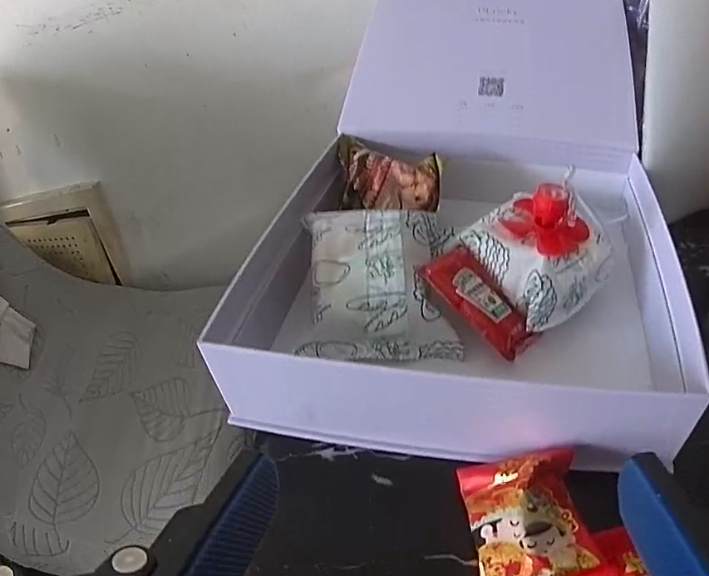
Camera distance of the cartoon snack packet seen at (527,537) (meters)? 0.164
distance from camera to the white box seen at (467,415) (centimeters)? 20.1
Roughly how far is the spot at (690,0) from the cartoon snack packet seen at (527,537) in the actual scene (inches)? 12.7
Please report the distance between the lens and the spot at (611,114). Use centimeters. 32.5
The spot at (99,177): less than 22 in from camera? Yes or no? no
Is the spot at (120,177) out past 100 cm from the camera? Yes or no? no
